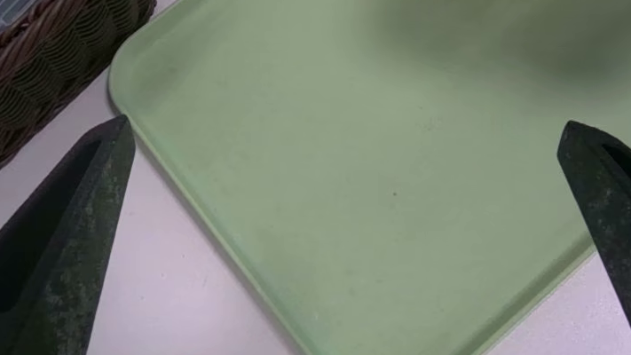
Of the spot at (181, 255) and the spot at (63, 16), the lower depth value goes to the spot at (63, 16).
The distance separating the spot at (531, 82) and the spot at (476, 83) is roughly 1.2 in.
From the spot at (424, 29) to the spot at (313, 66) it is 2.7 in.
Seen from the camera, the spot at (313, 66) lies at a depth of 13.4 in.
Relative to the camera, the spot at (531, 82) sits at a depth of 12.6 in.
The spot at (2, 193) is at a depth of 13.7 in.
